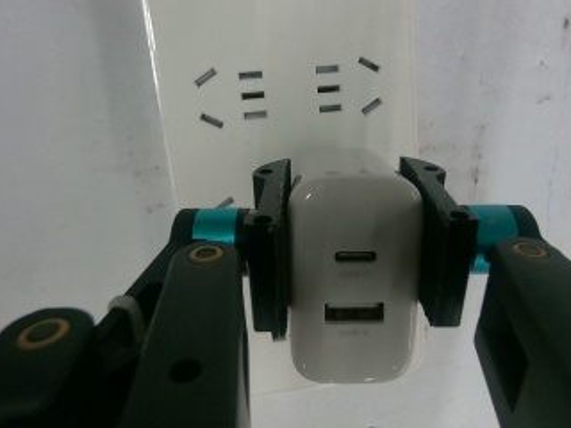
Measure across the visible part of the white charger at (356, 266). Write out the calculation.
Physical size: about 3.0 cm
Edge pixels: (291, 266), (418, 266)
Size in pixels = 418 - 291 = 127 px
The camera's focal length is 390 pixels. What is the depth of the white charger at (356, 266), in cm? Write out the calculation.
Distance from the camera = focal length * physical size / size in pixels = 390 * 3.0 / 127 = 9.2 cm
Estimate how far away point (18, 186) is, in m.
0.150
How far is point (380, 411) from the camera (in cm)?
19.2
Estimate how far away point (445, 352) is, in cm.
19.0
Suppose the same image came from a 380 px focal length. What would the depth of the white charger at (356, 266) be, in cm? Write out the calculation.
Distance from the camera = focal length * physical size / size in pixels = 380 * 3.0 / 127 = 9.0 cm
